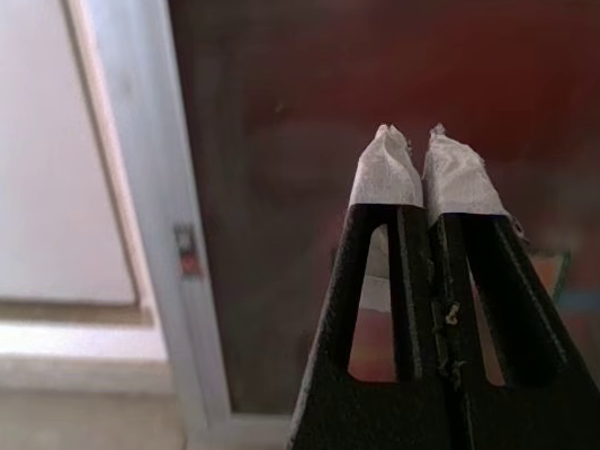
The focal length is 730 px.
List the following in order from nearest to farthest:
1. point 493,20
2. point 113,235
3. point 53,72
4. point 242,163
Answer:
point 493,20 < point 242,163 < point 53,72 < point 113,235

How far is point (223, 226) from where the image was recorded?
0.82 meters

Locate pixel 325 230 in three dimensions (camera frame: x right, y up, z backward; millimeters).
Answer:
(32, -5, -826)

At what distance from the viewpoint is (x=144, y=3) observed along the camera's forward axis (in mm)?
642

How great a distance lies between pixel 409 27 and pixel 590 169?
250 mm

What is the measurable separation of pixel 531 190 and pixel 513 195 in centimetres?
1.9

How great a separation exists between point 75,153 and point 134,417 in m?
0.54

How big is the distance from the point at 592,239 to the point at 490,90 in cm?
24.0

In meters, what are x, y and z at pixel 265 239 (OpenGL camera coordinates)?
(-0.037, -0.015, -0.834)

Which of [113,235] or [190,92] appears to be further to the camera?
[113,235]

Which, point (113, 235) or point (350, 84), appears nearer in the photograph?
point (350, 84)

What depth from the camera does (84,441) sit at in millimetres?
1322

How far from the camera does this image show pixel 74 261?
1.22 meters

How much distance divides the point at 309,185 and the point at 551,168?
253 millimetres

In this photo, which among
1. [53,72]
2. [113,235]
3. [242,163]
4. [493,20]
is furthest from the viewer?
[113,235]

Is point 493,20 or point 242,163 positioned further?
point 242,163

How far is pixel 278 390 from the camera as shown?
1.05 m

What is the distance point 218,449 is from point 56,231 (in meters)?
0.47

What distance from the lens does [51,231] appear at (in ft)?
3.85

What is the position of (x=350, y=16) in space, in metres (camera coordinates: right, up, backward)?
(0.046, 0.185, -0.629)

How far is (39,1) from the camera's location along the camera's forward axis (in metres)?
0.89

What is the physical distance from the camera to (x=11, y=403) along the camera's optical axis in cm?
137.2

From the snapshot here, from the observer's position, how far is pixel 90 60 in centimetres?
94.3
